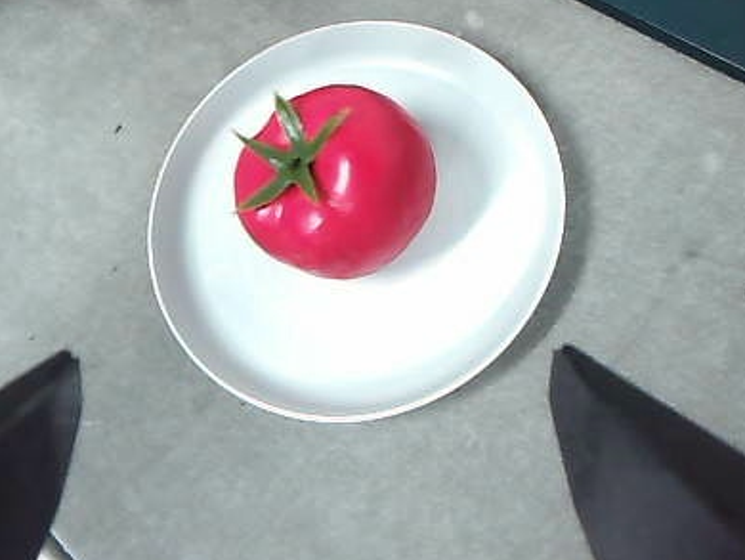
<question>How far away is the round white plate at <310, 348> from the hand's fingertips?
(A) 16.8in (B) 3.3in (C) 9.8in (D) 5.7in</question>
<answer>C</answer>
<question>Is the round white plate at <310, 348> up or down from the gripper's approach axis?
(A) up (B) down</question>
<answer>B</answer>
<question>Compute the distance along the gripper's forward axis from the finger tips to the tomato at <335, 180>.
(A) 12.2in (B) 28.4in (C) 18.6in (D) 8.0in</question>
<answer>D</answer>
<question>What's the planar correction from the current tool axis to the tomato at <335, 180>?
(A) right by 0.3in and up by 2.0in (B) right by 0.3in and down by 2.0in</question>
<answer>B</answer>
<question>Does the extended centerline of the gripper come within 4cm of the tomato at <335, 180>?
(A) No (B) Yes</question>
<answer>A</answer>
